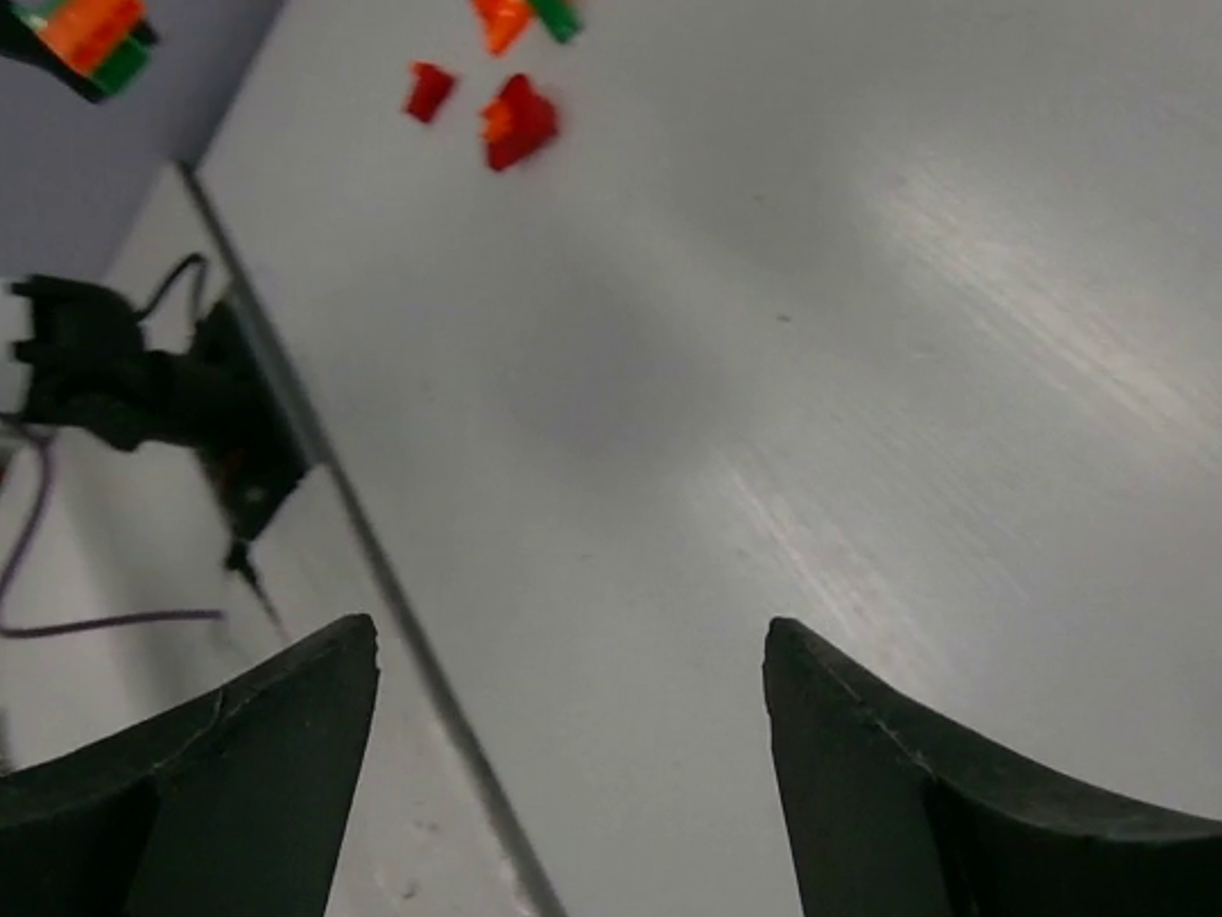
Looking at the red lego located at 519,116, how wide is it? 4.2 cm
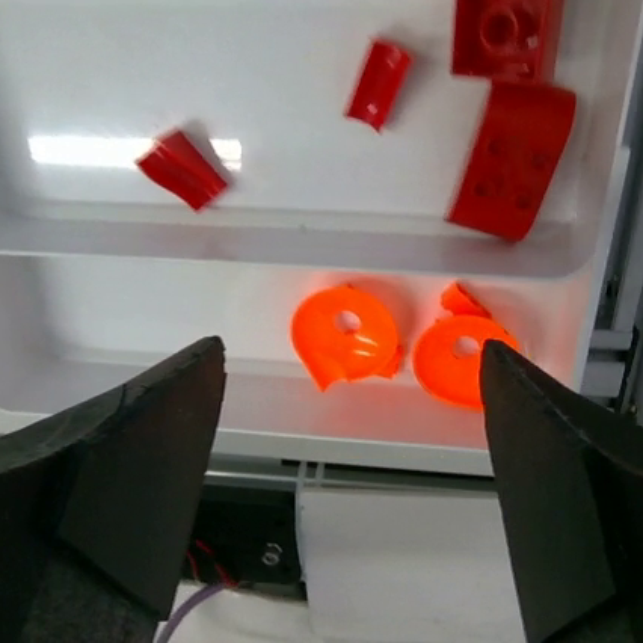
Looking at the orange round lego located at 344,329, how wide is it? 4.7 cm
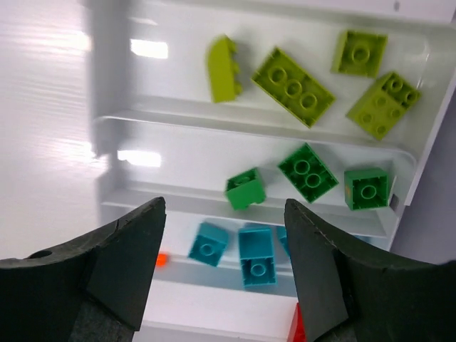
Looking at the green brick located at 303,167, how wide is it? 3.1 cm
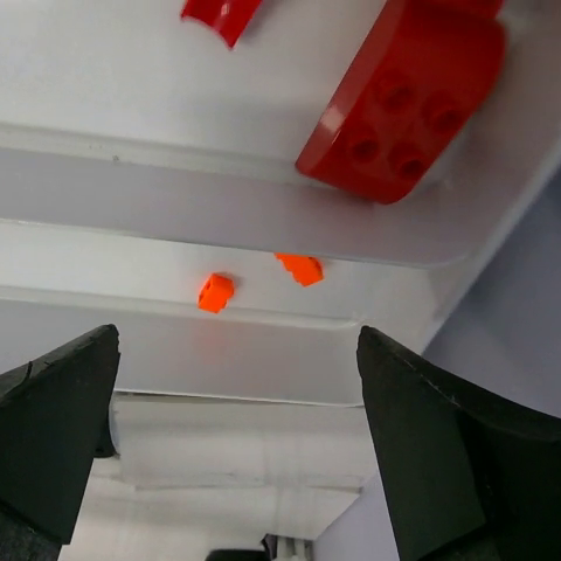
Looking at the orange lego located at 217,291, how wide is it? 1.2 cm
